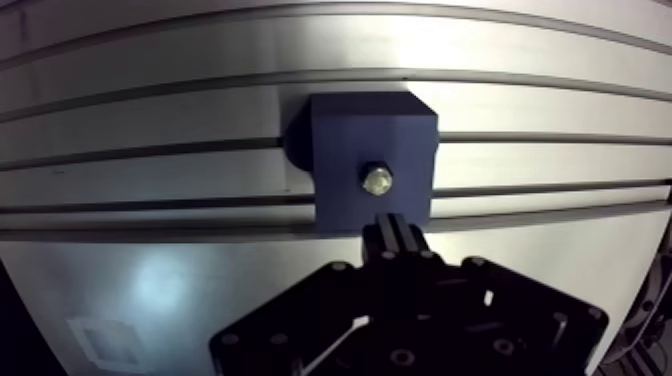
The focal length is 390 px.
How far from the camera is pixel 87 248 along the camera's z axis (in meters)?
0.32

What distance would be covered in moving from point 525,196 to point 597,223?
10.1 cm

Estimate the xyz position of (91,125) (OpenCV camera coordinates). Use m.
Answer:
(-0.194, -0.056, 0.279)

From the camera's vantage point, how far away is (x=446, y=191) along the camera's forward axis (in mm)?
317

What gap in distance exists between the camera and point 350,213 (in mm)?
239

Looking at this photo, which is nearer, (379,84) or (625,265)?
(379,84)

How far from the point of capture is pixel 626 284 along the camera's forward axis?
363 mm

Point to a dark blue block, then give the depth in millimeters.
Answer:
(372,151), 223 millimeters

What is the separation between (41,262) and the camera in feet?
1.08

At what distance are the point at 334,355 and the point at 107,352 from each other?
1.399ft

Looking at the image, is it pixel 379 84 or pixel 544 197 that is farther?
pixel 544 197

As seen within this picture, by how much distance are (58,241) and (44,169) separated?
75 mm

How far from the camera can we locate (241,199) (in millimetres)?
319

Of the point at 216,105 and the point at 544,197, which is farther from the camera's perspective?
the point at 544,197

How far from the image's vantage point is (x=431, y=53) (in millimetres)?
263

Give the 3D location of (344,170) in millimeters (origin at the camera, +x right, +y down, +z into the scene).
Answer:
(14, -13, 227)

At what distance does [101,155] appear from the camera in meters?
0.30
